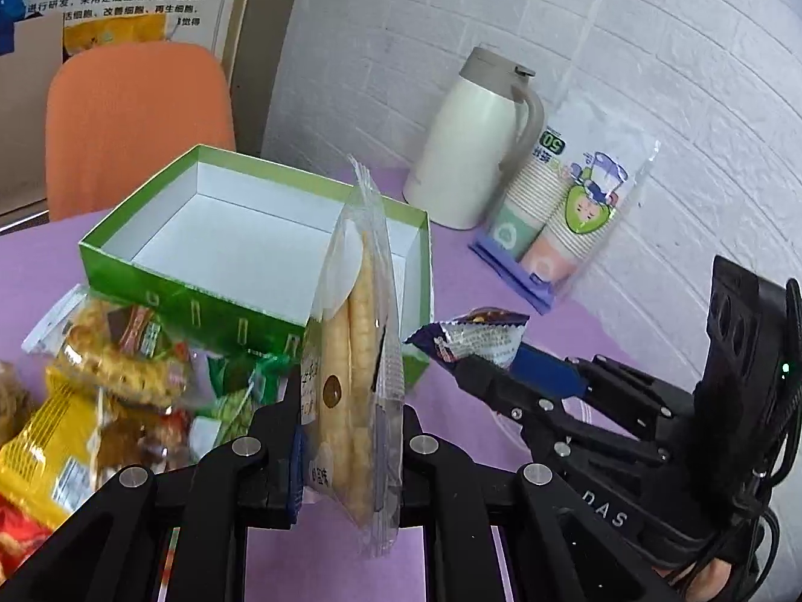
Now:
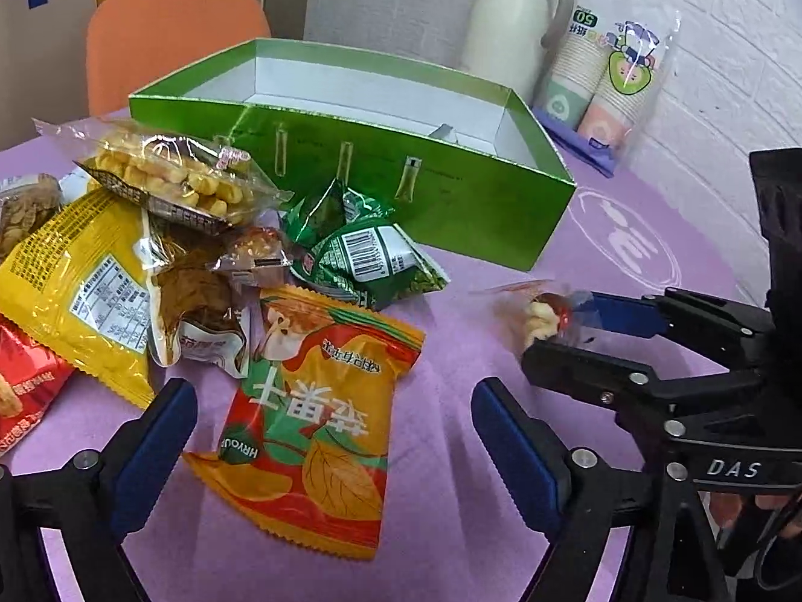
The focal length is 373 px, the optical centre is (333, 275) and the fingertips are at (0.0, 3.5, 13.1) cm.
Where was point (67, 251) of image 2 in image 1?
[42, 454]
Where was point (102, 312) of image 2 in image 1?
[73, 500]
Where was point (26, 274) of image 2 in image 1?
[15, 469]
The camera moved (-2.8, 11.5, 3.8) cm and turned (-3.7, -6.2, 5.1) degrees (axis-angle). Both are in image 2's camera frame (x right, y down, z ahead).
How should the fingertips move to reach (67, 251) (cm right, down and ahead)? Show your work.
In image 1: (42, 454)
Lens distortion: too large to triangulate
Depth ≈ 12.2 cm
Right of the camera ≈ -10.7 cm
Down from the camera ≈ -1.0 cm
From the fingertips = (right, down, depth) − fingertips = (-10.7, -1.0, 12.2) − (0.0, 3.5, 13.1) = (-10.7, -4.5, -0.9) cm
Between the fingers? no
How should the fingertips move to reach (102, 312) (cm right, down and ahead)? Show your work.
In image 1: (73, 500)
Lens distortion: too large to triangulate
Depth ≈ 12.1 cm
Right of the camera ≈ -8.7 cm
Down from the camera ≈ 1.4 cm
From the fingertips = (right, down, depth) − fingertips = (-8.7, 1.4, 12.1) − (0.0, 3.5, 13.1) = (-8.7, -2.1, -1.0) cm
Between the fingers? no
